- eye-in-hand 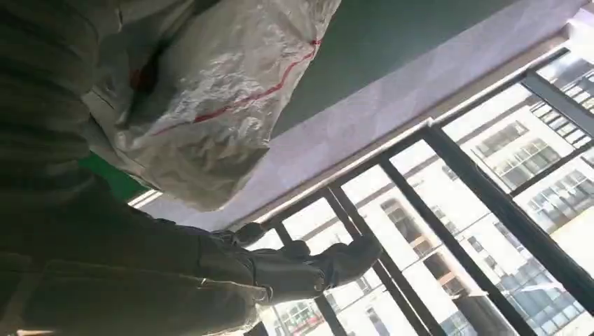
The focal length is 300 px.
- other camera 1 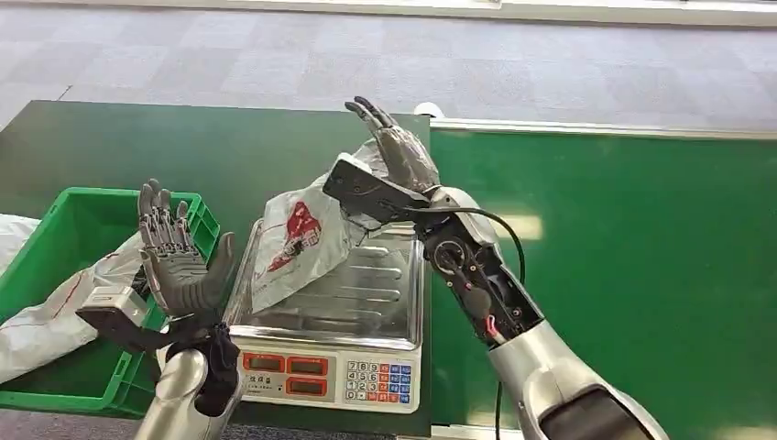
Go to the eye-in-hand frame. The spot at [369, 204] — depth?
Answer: 3.22 meters
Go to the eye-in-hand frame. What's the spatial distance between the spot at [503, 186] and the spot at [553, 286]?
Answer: 0.94 meters
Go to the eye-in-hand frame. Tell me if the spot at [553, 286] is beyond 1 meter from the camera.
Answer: yep
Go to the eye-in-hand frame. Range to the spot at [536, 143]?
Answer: 3.08 meters
